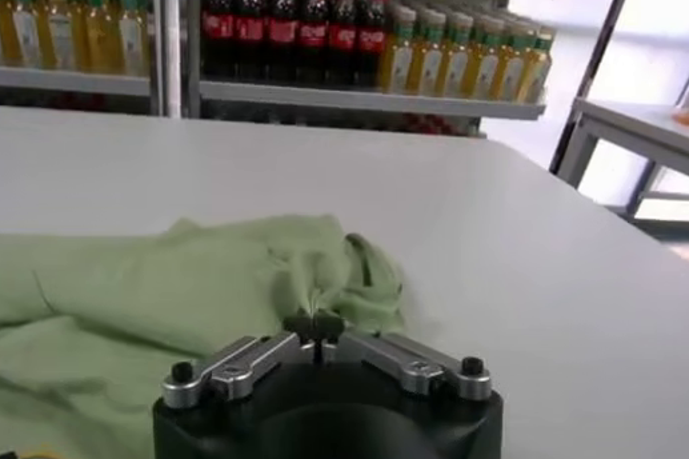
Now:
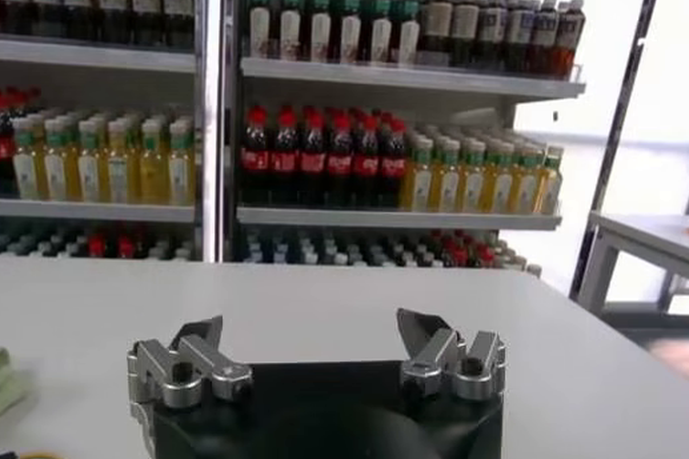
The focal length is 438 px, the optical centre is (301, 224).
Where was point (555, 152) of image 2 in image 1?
[547, 32]
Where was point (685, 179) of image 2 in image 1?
[674, 77]
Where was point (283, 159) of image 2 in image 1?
[249, 26]
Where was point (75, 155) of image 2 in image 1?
[9, 10]
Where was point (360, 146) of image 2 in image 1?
[336, 14]
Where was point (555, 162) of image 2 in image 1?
[546, 43]
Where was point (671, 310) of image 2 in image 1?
[637, 215]
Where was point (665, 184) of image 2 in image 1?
[655, 84]
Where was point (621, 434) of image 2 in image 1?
[573, 278]
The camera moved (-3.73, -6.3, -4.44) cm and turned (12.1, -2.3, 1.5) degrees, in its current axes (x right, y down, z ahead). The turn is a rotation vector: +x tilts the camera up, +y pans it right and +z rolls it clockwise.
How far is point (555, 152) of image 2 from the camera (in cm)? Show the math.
In image 1: (547, 32)
Lens distortion: small
Without the rotation = (547, 32) rotated by (-12.1, 2.3, -1.5) degrees = (549, 125)
Disparity in y = 125 - 152 = -27 px
Pixels from centre = 125 - 224 = -99 px
Depth = (focal length * move down - pixels from centre * move ahead) / disparity = (438 * (-6.3) - (-99) * (-4.44)) / (-27) = (-2759.4 - 439.56) / (-27) = -3198.96 / (-27) = 118.5 cm
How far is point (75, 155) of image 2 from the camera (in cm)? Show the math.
In image 1: (9, 10)
Lens distortion: small
Without the rotation = (9, 10) rotated by (-12.1, 2.3, -1.5) degrees = (50, 125)
Disparity in y = 125 - 155 = -30 px
Pixels from centre = 125 - 224 = -99 px
Depth = (focal length * move down - pixels from centre * move ahead) / disparity = (438 * (-6.3) - (-99) * (-4.44)) / (-30) = (-2759.4 - 439.56) / (-30) = -3198.96 / (-30) = 106.6 cm
